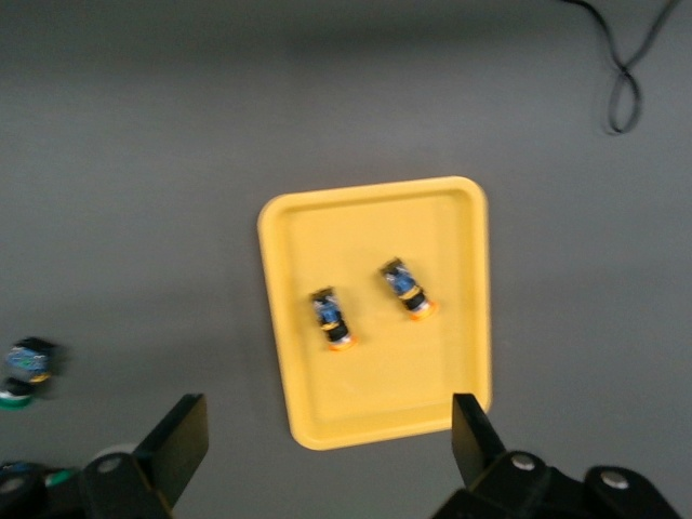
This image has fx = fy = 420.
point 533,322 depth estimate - 0.573 m.
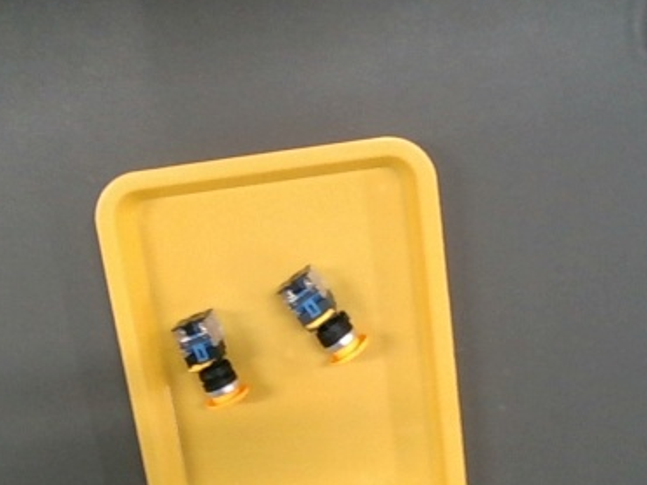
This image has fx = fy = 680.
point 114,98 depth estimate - 0.537 m.
